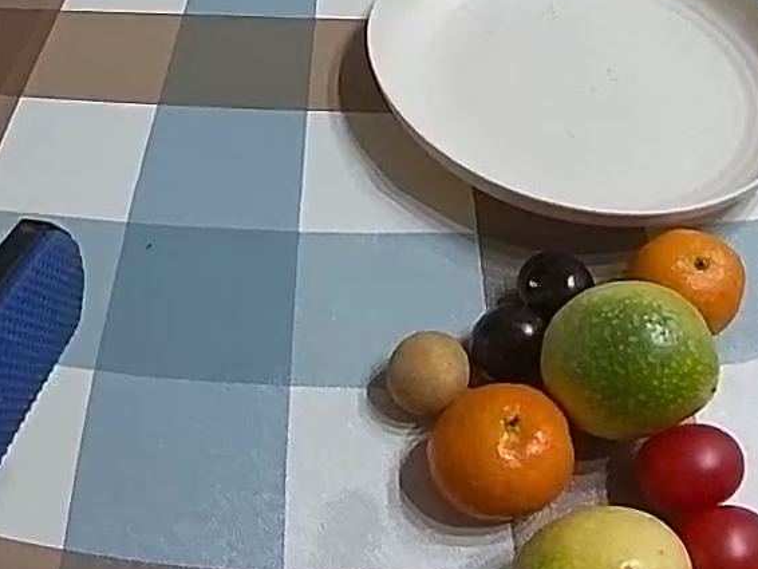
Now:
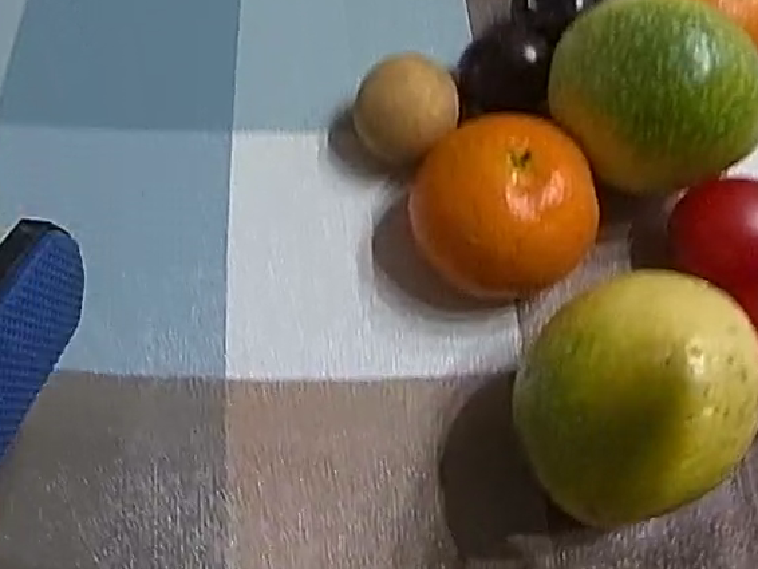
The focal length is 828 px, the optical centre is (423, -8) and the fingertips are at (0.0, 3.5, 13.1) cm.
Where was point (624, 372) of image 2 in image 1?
out of view
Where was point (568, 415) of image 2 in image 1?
out of view
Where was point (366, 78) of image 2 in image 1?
[396, 350]
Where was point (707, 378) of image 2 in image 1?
out of view
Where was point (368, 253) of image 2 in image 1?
[396, 484]
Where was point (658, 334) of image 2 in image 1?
[602, 556]
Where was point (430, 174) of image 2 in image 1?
[443, 428]
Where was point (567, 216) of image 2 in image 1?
[546, 464]
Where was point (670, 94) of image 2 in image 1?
[629, 373]
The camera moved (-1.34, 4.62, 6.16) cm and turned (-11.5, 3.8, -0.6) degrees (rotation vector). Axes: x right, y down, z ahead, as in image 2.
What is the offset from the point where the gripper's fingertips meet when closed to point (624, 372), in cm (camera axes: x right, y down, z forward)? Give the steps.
Same point in image 1: out of view, so can't triangulate
Estimated depth ≈ 15.2 cm
Right of the camera ≈ 4.1 cm
Down from the camera ≈ 7.7 cm
Offset = (right, down, depth) - fingertips = (4.1, 7.7, 15.2) - (0.0, 3.5, 13.1) = (4.1, 4.2, 2.1) cm
Between the fingers? no
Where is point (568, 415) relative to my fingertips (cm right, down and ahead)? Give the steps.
Same point in image 1: out of view, so can't triangulate
Estimated depth ≈ 15.2 cm
Right of the camera ≈ 3.0 cm
Down from the camera ≈ 8.7 cm
Offset = (right, down, depth) - fingertips = (3.0, 8.7, 15.2) - (0.0, 3.5, 13.1) = (3.0, 5.2, 2.1) cm
Between the fingers? no
